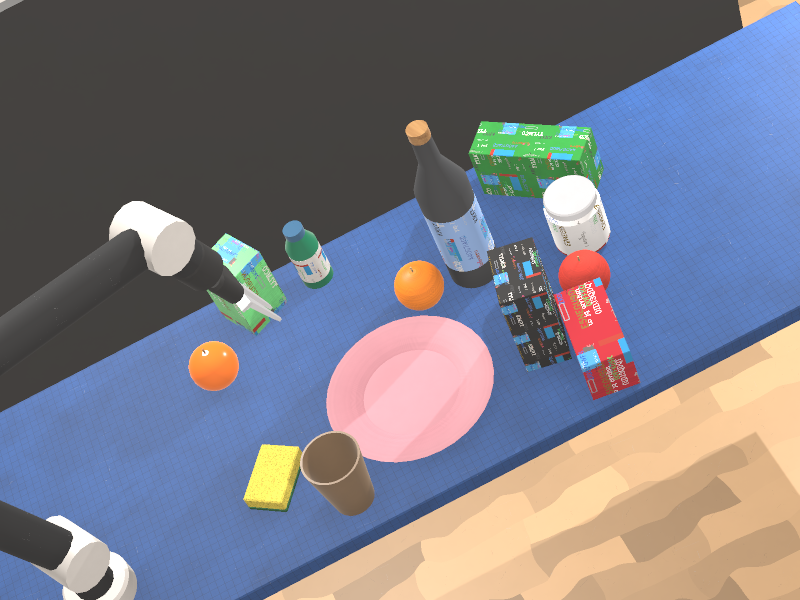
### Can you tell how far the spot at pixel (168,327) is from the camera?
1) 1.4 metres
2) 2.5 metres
2) 2.5 metres

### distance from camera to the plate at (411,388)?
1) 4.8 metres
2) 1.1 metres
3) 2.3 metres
3) 2.3 metres

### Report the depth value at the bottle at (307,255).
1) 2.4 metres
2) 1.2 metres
1) 2.4 metres

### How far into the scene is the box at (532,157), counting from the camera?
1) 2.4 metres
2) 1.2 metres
1) 2.4 metres

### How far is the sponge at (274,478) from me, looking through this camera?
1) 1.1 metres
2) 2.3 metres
2) 2.3 metres

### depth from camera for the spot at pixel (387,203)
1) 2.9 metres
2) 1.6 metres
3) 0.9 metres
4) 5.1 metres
1) 2.9 metres

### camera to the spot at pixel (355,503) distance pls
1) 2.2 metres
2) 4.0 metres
1) 2.2 metres

